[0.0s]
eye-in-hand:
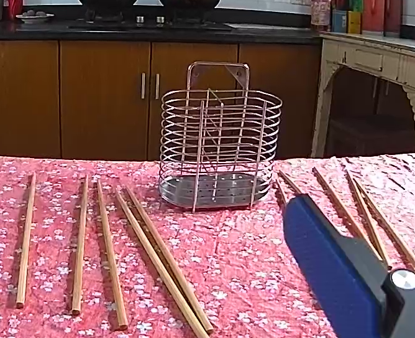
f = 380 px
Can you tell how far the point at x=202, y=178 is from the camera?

0.52 metres

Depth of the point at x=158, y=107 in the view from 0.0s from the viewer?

1.56 metres

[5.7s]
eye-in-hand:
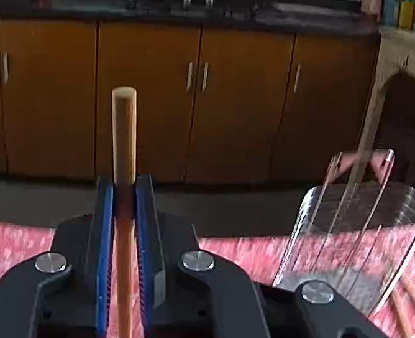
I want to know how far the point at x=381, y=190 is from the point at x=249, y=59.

1.09 metres

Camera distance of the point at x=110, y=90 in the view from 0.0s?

1.49 metres

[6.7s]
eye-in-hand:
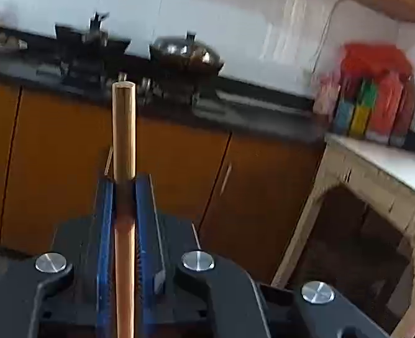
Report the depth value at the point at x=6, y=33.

1.48 metres

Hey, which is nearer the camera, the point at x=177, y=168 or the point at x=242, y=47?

The point at x=177, y=168

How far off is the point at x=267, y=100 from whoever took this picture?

1.93 metres

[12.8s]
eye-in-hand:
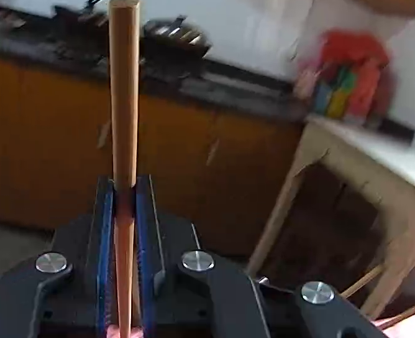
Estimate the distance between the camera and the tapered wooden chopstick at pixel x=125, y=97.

0.09 metres

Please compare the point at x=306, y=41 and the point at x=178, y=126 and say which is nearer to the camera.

The point at x=178, y=126

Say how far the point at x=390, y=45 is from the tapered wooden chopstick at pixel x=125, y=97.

2.38 metres

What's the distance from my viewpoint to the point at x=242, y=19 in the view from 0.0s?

2.03 metres

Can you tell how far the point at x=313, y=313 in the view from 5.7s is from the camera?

0.07 metres

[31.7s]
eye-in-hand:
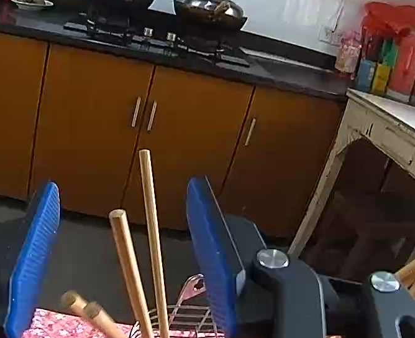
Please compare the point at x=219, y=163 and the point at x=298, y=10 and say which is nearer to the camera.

The point at x=219, y=163

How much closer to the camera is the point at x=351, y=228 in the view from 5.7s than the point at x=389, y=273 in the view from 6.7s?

0.85 metres

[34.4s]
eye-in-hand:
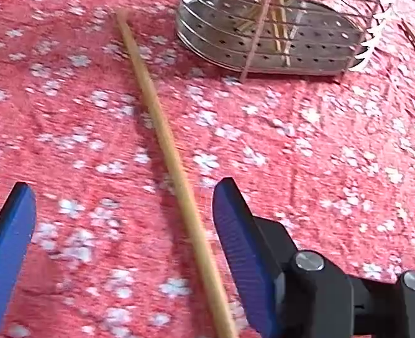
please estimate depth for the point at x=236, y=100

0.21 metres

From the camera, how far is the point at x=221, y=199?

0.12 metres

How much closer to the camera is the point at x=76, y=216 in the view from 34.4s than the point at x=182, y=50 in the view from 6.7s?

1.24 metres

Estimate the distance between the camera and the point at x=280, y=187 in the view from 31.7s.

1.59 metres

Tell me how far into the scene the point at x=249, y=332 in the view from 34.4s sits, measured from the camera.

0.14 metres

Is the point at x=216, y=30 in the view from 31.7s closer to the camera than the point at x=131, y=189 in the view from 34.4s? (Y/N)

N

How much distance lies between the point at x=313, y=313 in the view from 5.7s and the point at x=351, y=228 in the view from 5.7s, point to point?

0.34 metres

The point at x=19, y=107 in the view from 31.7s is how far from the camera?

1.22 metres

